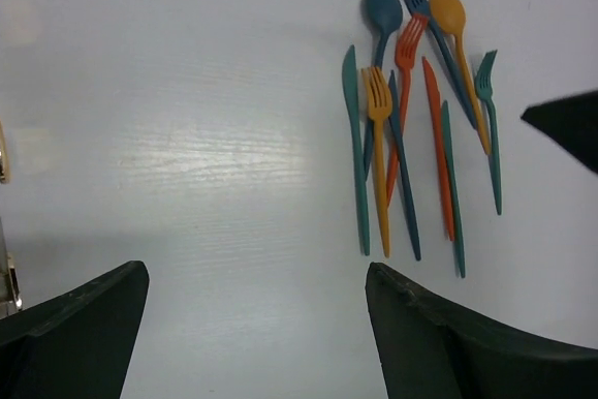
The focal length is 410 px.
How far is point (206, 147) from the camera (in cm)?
30.9
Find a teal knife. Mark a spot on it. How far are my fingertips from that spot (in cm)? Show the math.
Where the fingertips would meet: at (254, 270), depth: about 14.9 cm
Teal knife: at (348, 74), depth: about 35.2 cm
Ahead = object depth - fingertip depth = 35.2 - 14.9 = 20.3 cm
Right of the fingertips: about 7.4 cm
Down from the fingertips: about -14.8 cm
Total distance = sqrt(ahead^2 + right^2 + down^2) = sqrt(20.3^2 + 7.4^2 + (-14.8)^2) = 26.2 cm
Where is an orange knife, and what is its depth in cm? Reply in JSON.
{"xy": [431, 83], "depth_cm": 39.1}
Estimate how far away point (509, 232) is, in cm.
46.8
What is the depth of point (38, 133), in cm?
26.2
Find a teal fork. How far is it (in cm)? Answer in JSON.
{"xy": [481, 81], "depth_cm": 41.5}
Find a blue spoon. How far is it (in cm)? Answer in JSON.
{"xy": [383, 7], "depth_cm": 35.3}
